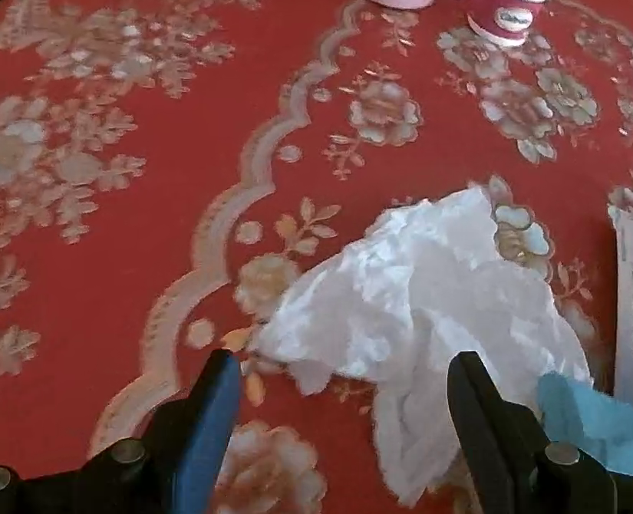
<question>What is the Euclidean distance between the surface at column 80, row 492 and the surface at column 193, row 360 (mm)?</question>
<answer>~120 millimeters</answer>
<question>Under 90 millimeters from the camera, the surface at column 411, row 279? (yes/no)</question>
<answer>No</answer>
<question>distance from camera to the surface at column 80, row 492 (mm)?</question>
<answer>~66 millimeters</answer>
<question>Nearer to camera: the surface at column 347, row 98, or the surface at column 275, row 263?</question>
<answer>The surface at column 275, row 263</answer>
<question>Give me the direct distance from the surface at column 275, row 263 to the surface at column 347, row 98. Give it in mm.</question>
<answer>~116 millimeters</answer>
